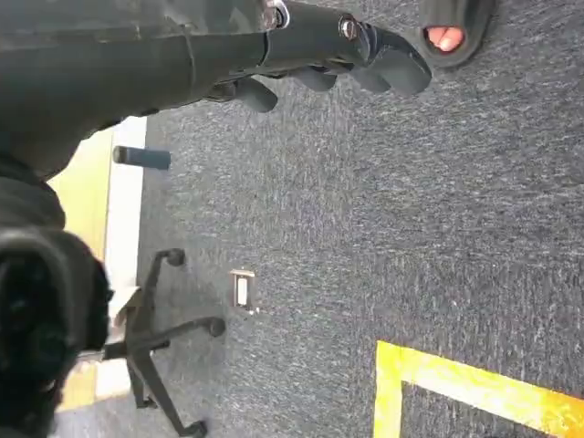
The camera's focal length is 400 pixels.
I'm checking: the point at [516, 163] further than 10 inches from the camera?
Yep.
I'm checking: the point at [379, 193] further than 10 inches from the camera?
Yep.
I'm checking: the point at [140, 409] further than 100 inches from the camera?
Nope.
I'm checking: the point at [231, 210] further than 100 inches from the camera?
Nope.
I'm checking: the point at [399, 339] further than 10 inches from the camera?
Yep.
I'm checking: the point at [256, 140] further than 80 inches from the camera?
Nope.
